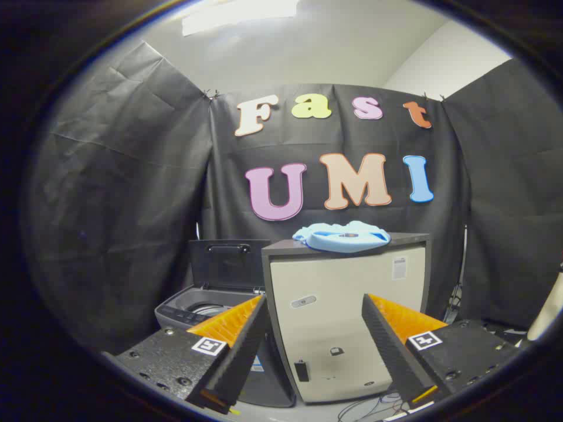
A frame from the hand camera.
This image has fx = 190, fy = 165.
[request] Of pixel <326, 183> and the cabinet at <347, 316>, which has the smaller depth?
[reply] Of the cabinet at <347, 316> and pixel <326, 183>, the one nearer the lens is the cabinet at <347, 316>.
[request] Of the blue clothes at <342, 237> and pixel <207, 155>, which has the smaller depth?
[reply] Of pixel <207, 155> and the blue clothes at <342, 237>, the one nearer the lens is the blue clothes at <342, 237>.
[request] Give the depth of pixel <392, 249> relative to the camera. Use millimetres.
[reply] The z-distance from the camera to pixel <392, 249> is 331 millimetres.
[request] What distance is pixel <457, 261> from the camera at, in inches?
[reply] The depth of pixel <457, 261> is 29.2 inches.
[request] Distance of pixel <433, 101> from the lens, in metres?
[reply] Pixel <433, 101> lies at roughly 0.821 metres from the camera.
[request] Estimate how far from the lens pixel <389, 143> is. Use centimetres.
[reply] Measured from the camera, pixel <389, 143> is 83.7 centimetres away.
